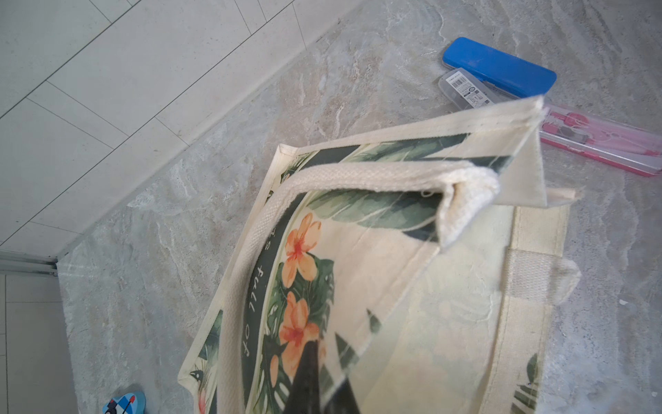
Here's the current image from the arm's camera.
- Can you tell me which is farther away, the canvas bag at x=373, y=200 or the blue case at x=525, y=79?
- the blue case
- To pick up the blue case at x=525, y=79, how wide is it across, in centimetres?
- 5.2 cm
